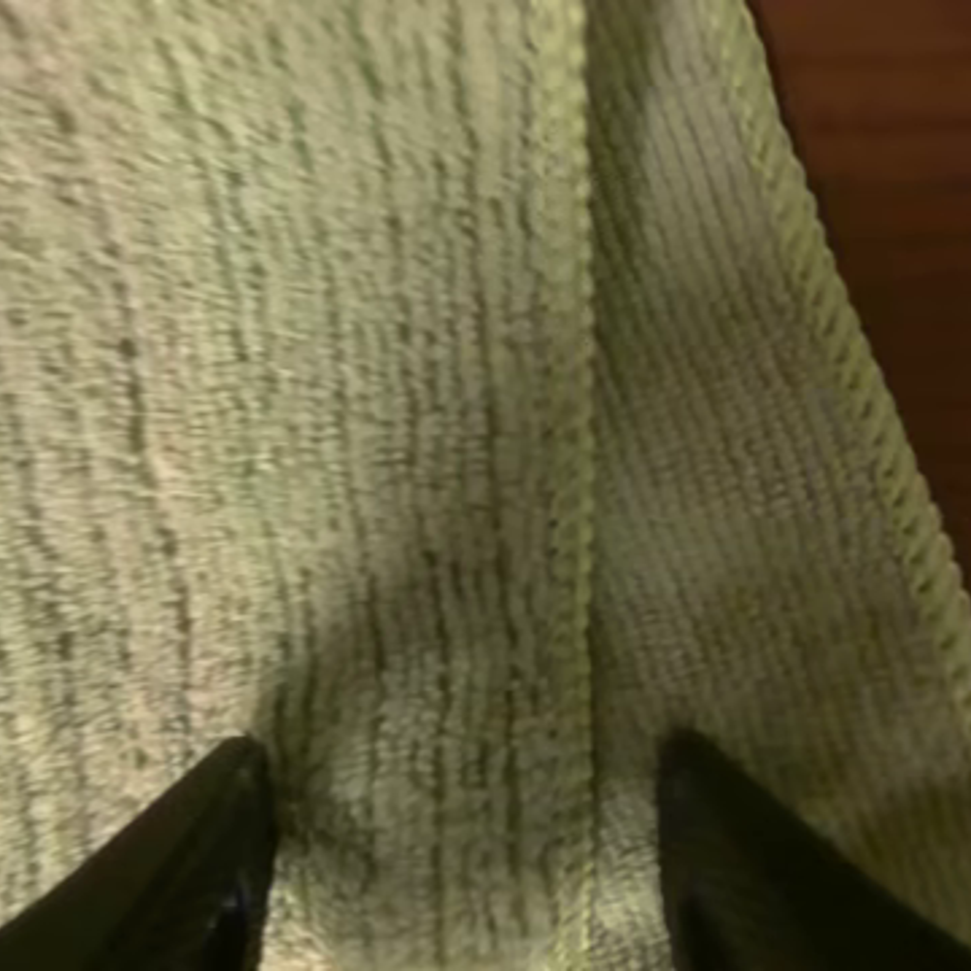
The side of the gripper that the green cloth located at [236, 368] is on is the left.
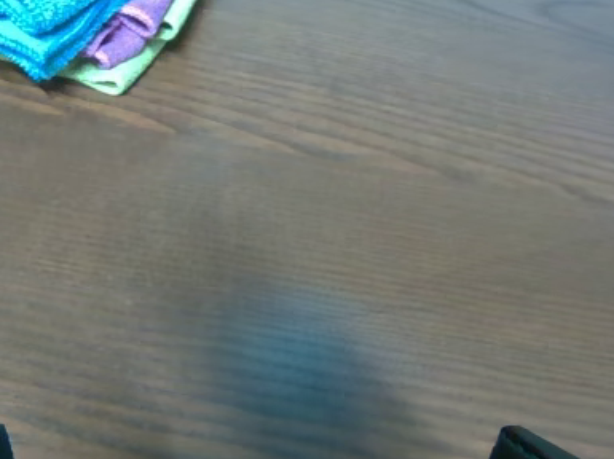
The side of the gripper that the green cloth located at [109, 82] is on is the left.
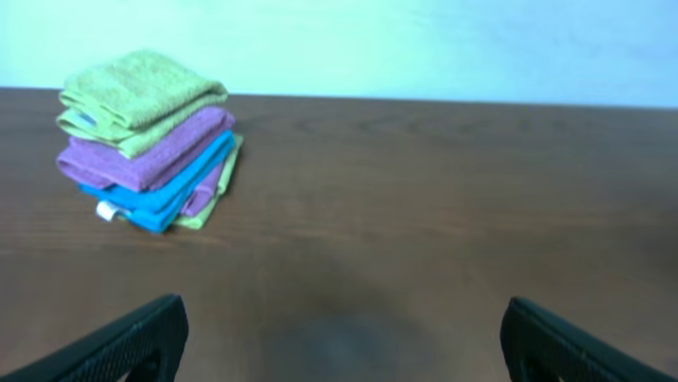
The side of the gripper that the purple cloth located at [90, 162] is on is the left.
